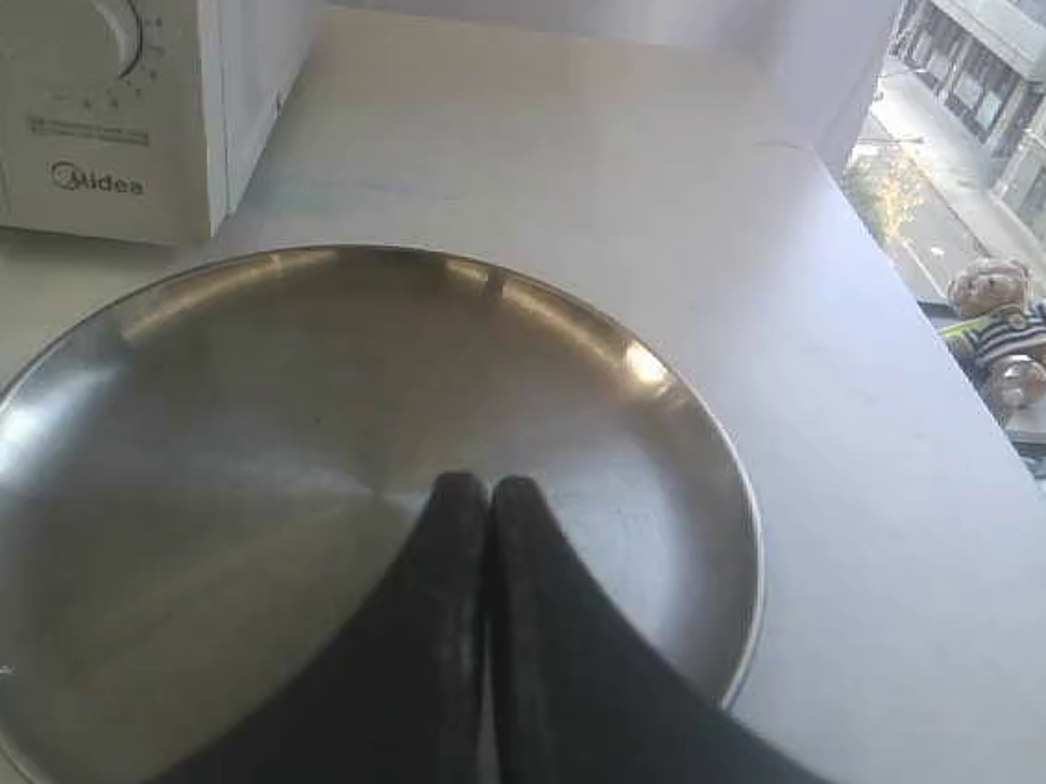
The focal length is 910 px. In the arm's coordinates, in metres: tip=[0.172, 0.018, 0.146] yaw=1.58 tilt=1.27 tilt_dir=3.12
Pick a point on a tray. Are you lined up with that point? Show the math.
Tray: pixel (176, 509)
Going straight down, the gripper lands: below the image
Gap right in the image ≈ -0.085 m
Gap up in the image ≈ 0.127 m
Image right, in the arm's axes = (cos(yaw), sin(yaw)) = (cos(1.58), sin(1.58)) = (-0.009, 1.000)
Image up, in the arm's axes = (-sin(yaw), cos(yaw)) = (-1.000, -0.009)
Move = gap right × image right + gap up × image up = -0.085 × (-0.009, 1.000) + 0.127 × (-1.000, -0.009) = (-0.126, -0.086) m
New position = tip + move = (0.172, 0.018) + (-0.126, -0.086) = (0.046, -0.068) m
Distance to move = √((-0.126)² + (-0.086)²) = 0.153 m
Lined up (within 0.02 m)? 0.153 ≥ 0.02, so no
